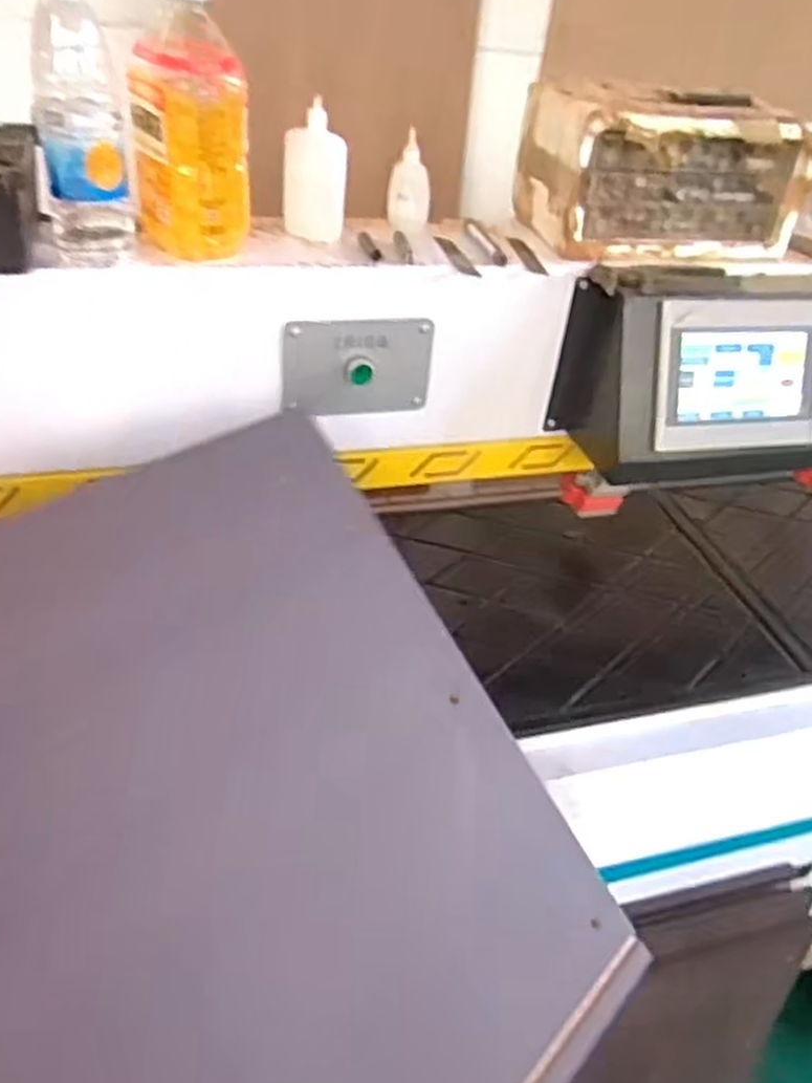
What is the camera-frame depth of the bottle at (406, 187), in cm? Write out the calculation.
Opposite edges: (410, 128), (409, 234)
True span across the line of sight ≈ 10.6 cm
Span in the image = sqrt((410 - 409)^2 + (234 - 128)^2) = 106 px
Focal length ≈ 840 px
Distance from the camera = focal length * true span / span in the image = 840 * 10.6 / 106 = 84.0 cm
